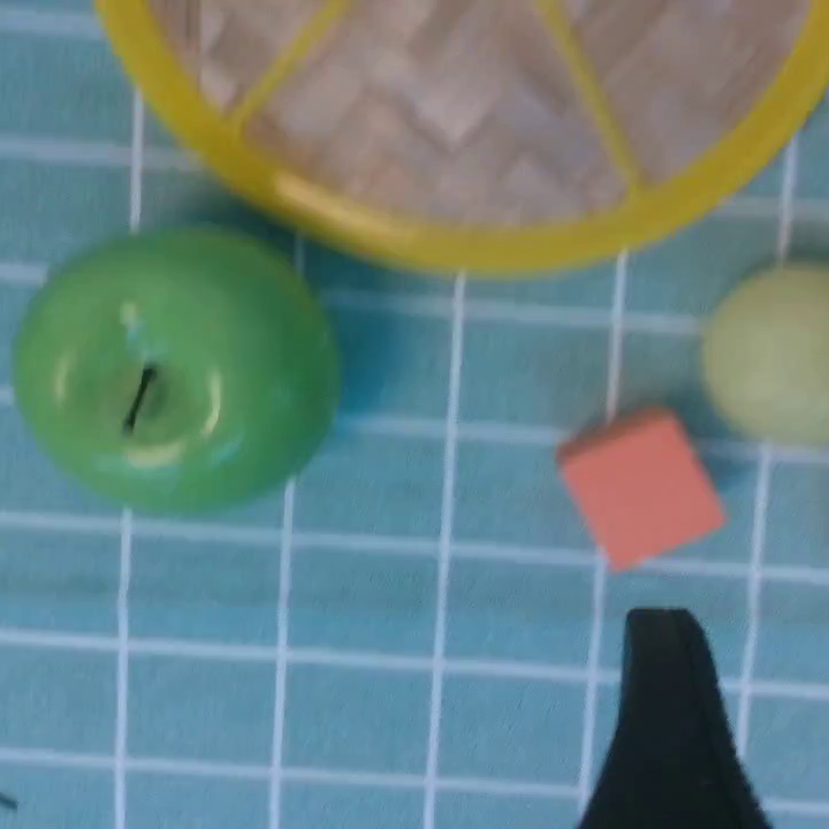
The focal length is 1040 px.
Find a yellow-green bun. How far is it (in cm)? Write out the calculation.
Position in the image: (800, 332)
Opposite edges: (799, 264), (799, 443)
Size in pixels = 443 - 264 = 179 px
Actual size ≈ 4.9 cm
Depth = focal length · actual size / size in pixels = 1040 · 4.9 / 179 = 28.5 cm
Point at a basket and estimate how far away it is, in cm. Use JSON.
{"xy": [488, 136], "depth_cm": 27.9}
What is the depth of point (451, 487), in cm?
31.4
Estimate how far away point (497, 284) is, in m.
0.307
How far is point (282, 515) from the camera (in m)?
0.314
